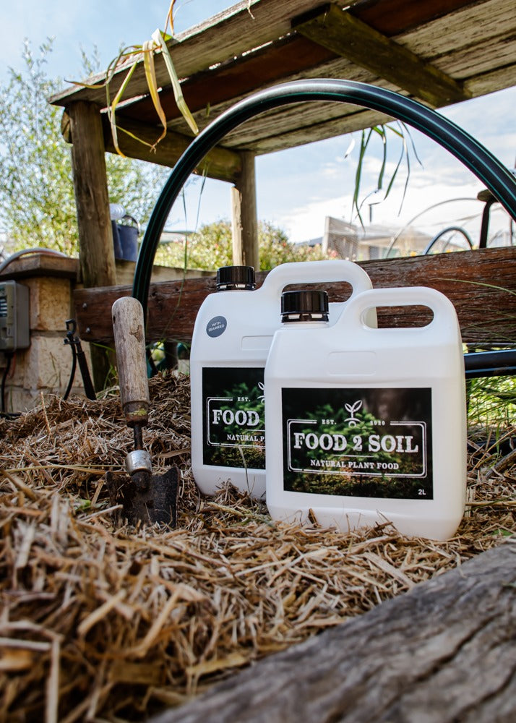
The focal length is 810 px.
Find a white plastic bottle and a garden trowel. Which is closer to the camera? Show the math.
White plastic bottle: at (368, 419), depth ≈ 72.9 cm
Garden trowel: at (136, 405), depth ≈ 83.2 cm
Comparison: 72.9 < 83.2
Answer: white plastic bottle
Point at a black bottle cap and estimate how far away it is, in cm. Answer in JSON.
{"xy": [304, 305], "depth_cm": 74.2}
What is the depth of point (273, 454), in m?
0.753
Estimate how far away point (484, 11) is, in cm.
105.8
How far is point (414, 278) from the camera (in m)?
0.993
